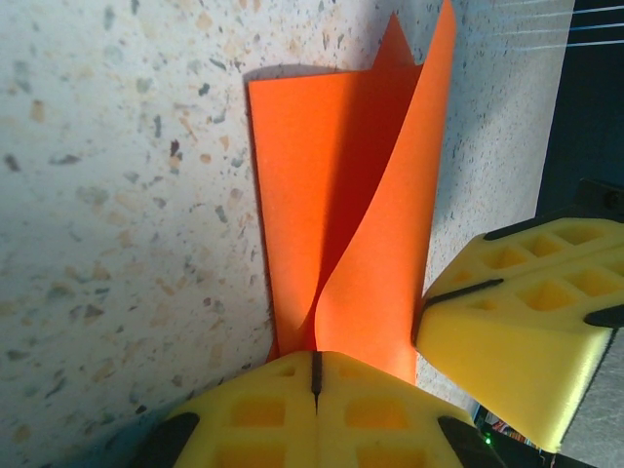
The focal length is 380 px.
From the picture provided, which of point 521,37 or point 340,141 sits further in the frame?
point 521,37

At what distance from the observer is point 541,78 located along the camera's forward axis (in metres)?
0.33

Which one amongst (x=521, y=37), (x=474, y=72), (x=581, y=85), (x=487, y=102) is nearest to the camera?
(x=474, y=72)

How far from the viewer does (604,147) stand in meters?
0.51

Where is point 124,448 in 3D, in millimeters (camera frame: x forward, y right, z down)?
(60, -30, 35)

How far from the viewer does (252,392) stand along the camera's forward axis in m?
0.07

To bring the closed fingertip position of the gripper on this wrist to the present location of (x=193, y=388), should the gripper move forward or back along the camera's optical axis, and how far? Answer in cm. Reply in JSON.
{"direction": "back", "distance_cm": 2.3}

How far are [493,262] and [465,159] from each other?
9.1 cm

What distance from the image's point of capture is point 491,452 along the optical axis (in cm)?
5.3

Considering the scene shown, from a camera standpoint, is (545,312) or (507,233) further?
(507,233)

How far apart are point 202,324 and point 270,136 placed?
3.7 cm

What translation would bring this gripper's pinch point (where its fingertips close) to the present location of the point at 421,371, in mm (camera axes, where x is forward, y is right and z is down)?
(107, 57, 39)

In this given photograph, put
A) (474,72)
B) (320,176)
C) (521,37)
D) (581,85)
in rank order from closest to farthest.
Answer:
1. (320,176)
2. (474,72)
3. (521,37)
4. (581,85)

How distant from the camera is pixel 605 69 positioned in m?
0.48

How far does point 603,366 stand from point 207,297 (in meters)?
0.08

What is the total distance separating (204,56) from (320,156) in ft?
0.10

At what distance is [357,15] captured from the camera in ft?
0.29

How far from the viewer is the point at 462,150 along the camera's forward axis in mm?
180

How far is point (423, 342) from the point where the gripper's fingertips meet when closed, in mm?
29

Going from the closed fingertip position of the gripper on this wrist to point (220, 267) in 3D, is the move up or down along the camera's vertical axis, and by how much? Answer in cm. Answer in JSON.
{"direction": "up", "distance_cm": 2.8}

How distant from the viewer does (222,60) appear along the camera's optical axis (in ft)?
0.20

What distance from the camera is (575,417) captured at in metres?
0.09

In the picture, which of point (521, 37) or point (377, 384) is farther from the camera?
point (521, 37)

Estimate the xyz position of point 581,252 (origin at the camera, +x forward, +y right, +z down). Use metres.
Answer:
(0.101, 0.073, 0.005)

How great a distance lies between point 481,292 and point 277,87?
7.1 cm

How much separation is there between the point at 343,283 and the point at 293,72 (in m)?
0.05

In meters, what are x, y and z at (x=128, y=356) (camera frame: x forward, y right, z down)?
(0.058, -0.028, 0.019)
